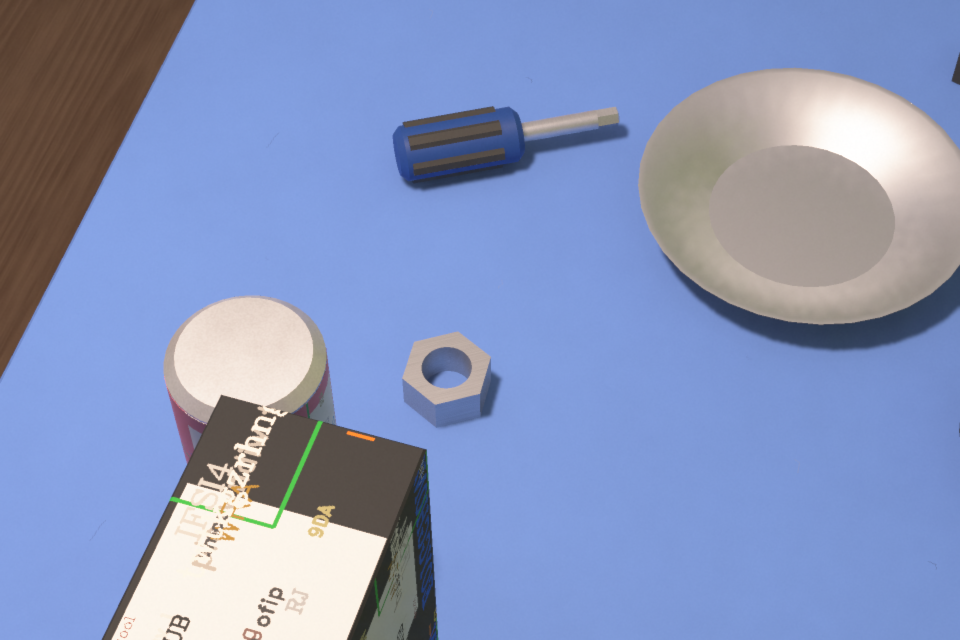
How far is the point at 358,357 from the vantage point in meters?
0.739

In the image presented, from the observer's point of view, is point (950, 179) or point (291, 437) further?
point (950, 179)

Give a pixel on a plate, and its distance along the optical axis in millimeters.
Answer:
(804, 195), 784 millimeters

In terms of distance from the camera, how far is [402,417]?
0.721 m

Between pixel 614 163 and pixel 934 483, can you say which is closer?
pixel 934 483

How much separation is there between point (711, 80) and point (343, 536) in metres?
0.404

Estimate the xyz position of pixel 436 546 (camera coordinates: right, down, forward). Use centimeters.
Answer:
(-1.7, 8.7, 68.5)

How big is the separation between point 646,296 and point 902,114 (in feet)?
0.483

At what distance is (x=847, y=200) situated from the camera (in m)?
0.782

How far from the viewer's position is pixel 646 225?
78.0cm

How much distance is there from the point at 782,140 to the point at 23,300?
95.6 cm

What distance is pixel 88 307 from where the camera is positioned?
0.756 metres

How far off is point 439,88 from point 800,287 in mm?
197

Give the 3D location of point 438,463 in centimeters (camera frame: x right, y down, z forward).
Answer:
(-1.6, 5.7, 70.8)

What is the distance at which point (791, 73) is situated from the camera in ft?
2.643

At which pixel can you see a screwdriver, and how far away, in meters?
(480,139), 0.780 meters

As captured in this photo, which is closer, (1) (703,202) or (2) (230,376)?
(2) (230,376)

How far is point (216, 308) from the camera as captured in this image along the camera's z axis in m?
0.587

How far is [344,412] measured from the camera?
2.371 ft
